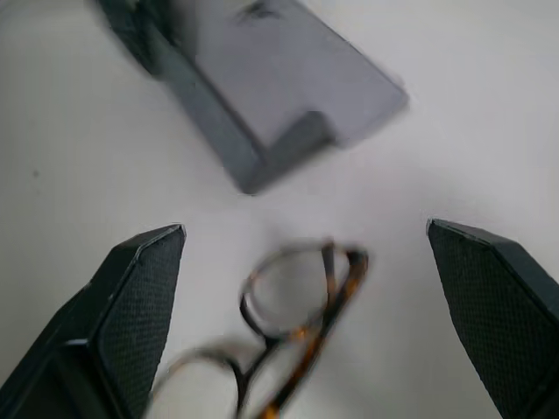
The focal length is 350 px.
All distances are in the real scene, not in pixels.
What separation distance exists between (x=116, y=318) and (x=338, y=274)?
115 mm

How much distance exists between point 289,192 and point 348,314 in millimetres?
72

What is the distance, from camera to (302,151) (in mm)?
199

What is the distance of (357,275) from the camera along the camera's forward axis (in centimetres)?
15.8

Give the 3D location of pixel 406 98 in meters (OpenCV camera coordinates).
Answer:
(0.082, -0.072, 0.223)

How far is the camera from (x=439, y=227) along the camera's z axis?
0.096 m

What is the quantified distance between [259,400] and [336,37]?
0.242 metres

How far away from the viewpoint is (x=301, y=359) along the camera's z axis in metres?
0.141

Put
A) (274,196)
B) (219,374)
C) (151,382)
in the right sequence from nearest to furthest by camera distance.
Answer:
(151,382) → (219,374) → (274,196)

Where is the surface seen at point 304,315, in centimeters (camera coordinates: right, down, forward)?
(1.1, 4.6, 15.2)

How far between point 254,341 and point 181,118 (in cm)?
14.4

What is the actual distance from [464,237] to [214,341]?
0.108 meters

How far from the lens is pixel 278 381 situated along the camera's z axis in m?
0.137

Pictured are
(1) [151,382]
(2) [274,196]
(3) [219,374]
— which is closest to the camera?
(1) [151,382]

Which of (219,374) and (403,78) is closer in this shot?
(219,374)

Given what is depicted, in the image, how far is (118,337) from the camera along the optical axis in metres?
0.061

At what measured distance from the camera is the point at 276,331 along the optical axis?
0.149 meters

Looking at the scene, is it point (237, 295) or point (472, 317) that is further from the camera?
point (237, 295)

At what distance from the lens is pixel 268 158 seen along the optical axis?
188 millimetres

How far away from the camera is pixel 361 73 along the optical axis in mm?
236

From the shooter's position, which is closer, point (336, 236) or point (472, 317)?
point (472, 317)

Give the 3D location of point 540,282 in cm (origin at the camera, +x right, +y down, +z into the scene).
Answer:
(4.8, 1.3, 6.3)

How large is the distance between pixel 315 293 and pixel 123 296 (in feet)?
0.350
